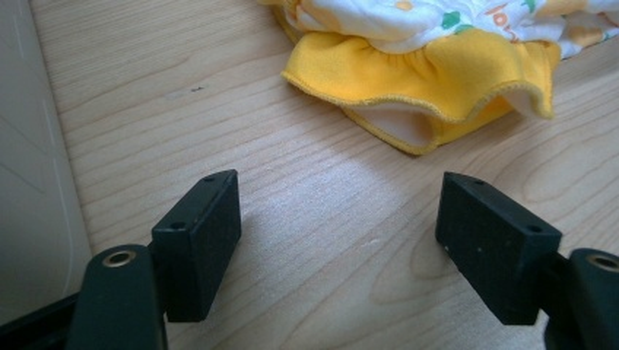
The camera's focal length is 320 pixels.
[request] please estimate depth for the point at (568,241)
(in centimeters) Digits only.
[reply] 10.5
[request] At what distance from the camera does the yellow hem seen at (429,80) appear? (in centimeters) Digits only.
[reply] 11.4
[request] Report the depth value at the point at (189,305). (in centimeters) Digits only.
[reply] 6.7
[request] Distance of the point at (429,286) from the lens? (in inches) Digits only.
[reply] 3.9
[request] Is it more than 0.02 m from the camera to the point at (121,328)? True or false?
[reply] True
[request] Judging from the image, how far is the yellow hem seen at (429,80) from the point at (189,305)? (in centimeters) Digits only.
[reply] 10.4
